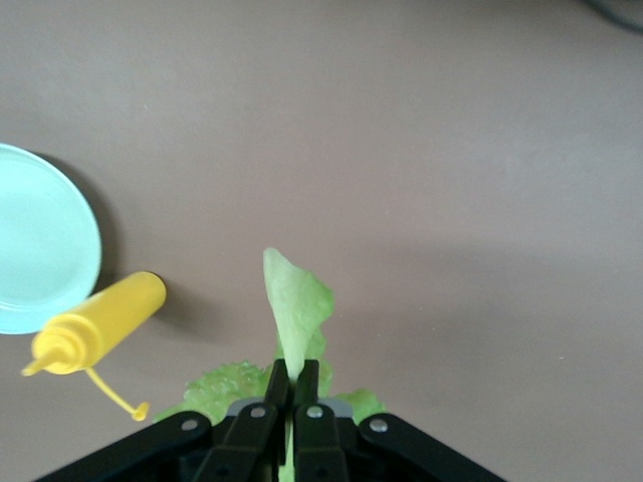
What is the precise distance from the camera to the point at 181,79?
1.274ft

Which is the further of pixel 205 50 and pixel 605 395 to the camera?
pixel 605 395

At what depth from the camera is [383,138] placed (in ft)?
1.328

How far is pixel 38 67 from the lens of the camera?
38.3 cm

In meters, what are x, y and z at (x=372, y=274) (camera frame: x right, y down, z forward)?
(0.053, 0.035, 0.432)

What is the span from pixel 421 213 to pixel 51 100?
39.8cm

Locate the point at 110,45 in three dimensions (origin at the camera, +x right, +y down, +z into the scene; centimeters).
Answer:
(-21.2, -19.5, 38.1)

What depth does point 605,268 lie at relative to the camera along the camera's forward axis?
438mm

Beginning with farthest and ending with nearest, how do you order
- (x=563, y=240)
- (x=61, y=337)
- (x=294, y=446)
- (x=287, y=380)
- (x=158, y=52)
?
(x=563, y=240) → (x=158, y=52) → (x=61, y=337) → (x=287, y=380) → (x=294, y=446)

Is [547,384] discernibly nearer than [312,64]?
No

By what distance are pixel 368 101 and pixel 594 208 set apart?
275 mm

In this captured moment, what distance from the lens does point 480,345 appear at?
45.2 cm

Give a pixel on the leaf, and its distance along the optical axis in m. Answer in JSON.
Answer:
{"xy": [296, 301], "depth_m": 0.163}

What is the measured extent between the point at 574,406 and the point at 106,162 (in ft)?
1.988

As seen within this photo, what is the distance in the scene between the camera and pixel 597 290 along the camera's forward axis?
44.2cm

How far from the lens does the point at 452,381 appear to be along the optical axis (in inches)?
18.08

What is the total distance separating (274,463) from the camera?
117 mm

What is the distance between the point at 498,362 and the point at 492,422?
0.263 feet
